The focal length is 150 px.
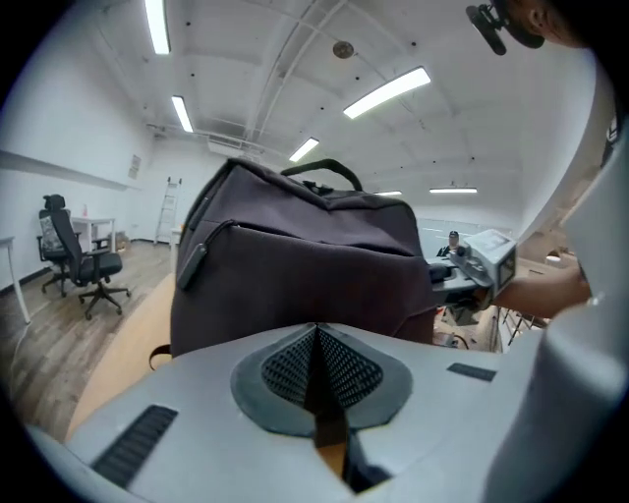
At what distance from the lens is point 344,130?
2.993 metres

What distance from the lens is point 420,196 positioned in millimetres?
4602

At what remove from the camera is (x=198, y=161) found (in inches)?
124.96

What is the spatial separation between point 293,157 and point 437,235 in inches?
193.45

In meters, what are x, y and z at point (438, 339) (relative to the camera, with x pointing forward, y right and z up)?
(0.392, 0.439, -0.315)

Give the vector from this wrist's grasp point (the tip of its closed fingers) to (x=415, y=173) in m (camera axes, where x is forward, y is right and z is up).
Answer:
(3.889, 3.245, 2.606)

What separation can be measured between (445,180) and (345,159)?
3379 mm

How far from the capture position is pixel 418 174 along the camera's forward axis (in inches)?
156.95

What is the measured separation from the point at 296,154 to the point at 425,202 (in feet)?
14.993

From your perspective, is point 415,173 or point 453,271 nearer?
point 453,271

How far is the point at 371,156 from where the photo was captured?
388.4 cm

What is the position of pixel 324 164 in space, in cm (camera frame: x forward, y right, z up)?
(25.3, 1.7, 16.2)

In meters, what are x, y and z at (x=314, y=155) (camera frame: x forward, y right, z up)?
(4.435, -0.052, 3.178)

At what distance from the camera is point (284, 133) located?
3.384m

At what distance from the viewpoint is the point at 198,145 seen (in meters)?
3.047

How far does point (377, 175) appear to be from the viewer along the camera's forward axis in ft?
16.058

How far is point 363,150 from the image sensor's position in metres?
3.689

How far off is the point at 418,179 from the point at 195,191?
22.994ft

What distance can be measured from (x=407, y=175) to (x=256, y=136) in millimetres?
4944

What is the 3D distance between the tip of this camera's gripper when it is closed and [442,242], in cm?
552.8

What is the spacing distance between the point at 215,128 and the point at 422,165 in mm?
5885

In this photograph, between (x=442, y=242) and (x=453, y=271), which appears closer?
(x=453, y=271)
